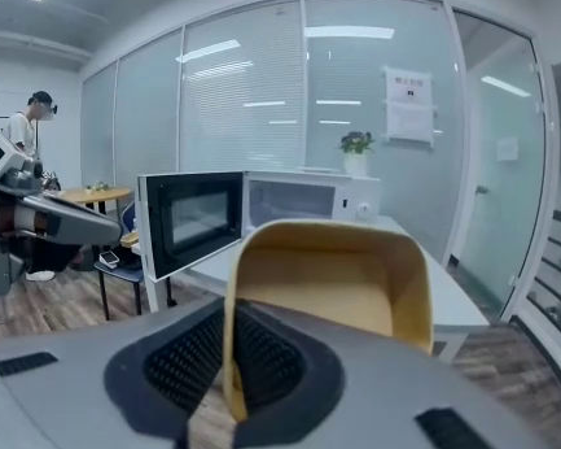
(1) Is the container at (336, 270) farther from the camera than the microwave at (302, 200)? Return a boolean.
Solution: False
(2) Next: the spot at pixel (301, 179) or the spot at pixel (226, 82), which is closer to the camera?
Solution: spot at pixel (301, 179)
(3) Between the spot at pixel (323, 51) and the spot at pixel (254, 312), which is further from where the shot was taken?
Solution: spot at pixel (323, 51)
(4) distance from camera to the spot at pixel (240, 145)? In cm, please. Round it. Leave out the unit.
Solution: 136
